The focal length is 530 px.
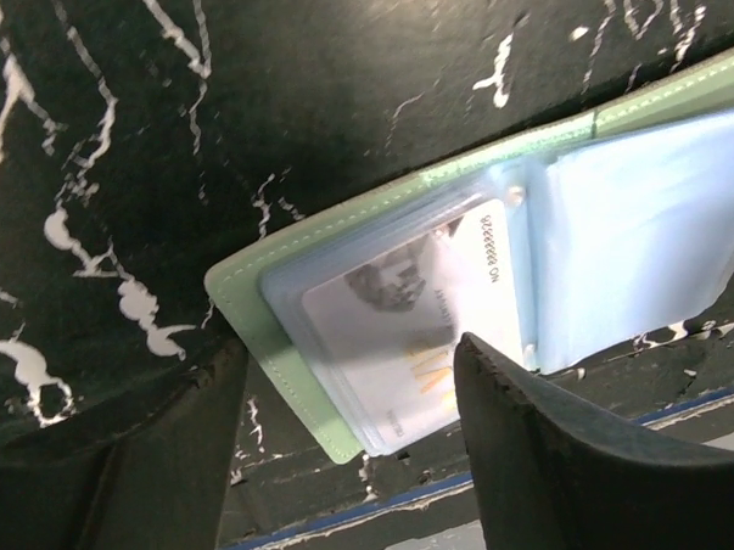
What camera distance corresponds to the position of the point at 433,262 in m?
0.133

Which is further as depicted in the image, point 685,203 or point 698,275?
point 698,275

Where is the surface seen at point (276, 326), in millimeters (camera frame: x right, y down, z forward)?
(-24, 14, 138)

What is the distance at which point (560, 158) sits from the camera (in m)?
0.125

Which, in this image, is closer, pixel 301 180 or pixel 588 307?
pixel 301 180

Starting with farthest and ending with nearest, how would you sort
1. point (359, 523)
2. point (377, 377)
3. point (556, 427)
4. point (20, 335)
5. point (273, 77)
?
point (359, 523) > point (377, 377) > point (20, 335) > point (273, 77) > point (556, 427)

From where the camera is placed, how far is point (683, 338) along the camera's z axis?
226mm

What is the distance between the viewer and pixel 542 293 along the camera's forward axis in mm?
157

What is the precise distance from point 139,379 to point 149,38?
94 mm

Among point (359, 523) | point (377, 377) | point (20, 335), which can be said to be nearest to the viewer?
point (20, 335)

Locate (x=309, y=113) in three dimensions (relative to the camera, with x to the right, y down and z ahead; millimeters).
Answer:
(-12, -34, 110)

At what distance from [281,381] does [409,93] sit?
0.088 metres

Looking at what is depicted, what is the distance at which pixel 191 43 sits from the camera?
95 millimetres

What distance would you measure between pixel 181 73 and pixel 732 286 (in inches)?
8.41

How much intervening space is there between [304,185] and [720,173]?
10.6 cm

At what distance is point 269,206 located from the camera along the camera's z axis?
12.2 centimetres

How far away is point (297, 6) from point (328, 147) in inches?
1.18

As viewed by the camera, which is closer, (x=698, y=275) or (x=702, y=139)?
(x=702, y=139)

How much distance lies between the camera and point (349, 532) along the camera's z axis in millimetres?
258

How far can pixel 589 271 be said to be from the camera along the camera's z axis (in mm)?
153

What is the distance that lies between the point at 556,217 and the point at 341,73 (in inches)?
2.62

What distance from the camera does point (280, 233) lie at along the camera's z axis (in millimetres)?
126

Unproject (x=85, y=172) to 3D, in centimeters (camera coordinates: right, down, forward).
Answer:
(-5.7, -2.1, 10.4)
